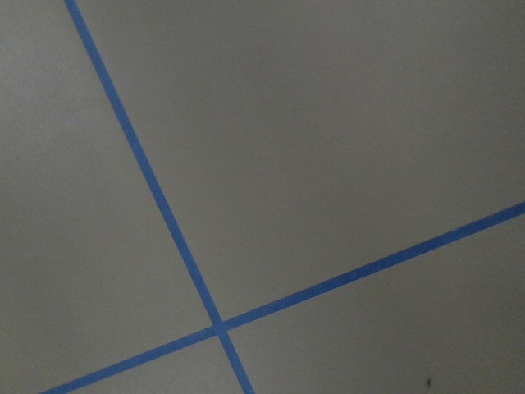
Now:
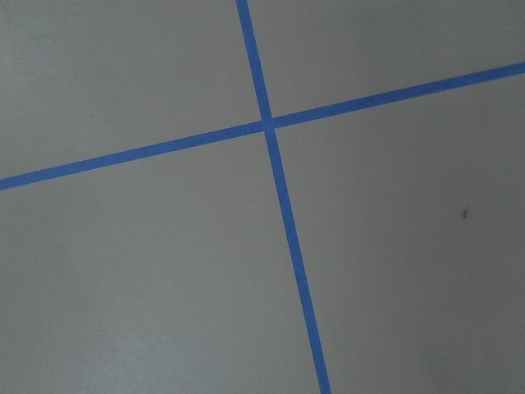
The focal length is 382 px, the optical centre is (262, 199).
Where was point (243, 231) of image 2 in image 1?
out of view
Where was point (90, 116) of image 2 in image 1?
[58, 345]
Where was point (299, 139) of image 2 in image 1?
[252, 336]
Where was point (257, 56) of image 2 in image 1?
[196, 267]
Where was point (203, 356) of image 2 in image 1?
out of view
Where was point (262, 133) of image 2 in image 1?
[216, 337]
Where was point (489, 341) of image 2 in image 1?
out of view
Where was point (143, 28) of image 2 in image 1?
[88, 260]
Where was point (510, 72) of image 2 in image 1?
[446, 240]
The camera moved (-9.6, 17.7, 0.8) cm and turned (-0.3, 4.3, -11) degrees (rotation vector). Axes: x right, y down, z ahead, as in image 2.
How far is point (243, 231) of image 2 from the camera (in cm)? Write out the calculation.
Match in image 1: out of view, so can't triangulate
Estimated depth ~ 35.9 cm
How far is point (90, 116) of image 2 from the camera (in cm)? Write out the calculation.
Match in image 1: (58, 345)
Lens distortion: small
Without the rotation = (58, 345) rotated by (0.3, -4.3, 11) degrees = (-5, 303)
Parallax in y = 303 - 116 = 187 px
Pixels from centre = 303 - 199 = 104 px
Depth = (focal length * move down - pixels from centre * move ahead) / parallax = (382 * 17.7 - 104 * 0.8) / 187 = (6761.4 - 83.2) / 187 = 6678.2 / 187 = 35.7 cm
